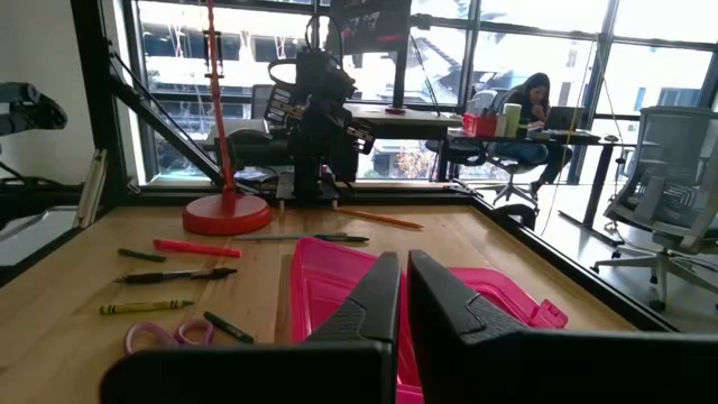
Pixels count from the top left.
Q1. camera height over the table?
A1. about 25.6 cm

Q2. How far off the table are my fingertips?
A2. about 20.2 cm

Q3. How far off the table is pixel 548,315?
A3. about 2.0 cm

